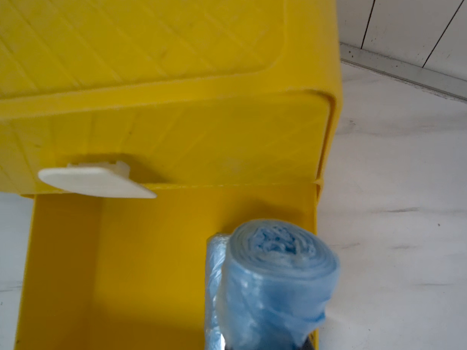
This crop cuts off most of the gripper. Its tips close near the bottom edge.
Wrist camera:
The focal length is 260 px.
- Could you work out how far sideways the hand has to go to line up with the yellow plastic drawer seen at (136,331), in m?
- left: 0.107 meters
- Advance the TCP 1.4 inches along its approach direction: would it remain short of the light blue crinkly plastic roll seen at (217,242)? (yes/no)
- yes
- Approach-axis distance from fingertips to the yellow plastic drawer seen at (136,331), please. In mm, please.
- ~77 millimeters
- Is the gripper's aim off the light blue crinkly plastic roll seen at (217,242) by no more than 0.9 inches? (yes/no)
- no
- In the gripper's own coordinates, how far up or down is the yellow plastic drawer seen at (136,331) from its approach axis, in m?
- down: 0.088 meters
